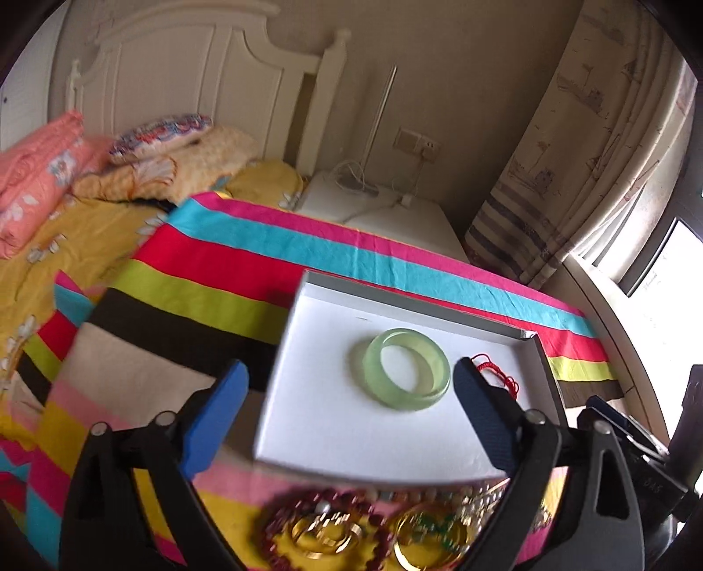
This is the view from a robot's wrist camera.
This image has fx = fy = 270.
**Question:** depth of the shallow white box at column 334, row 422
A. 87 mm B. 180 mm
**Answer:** B.

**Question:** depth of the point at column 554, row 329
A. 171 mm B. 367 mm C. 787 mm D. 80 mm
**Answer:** B.

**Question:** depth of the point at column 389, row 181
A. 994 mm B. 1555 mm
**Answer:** A.

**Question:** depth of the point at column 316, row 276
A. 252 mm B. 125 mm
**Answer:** A.

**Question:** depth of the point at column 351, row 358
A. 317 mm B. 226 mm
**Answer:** B.

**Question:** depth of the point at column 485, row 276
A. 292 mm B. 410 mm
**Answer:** B.

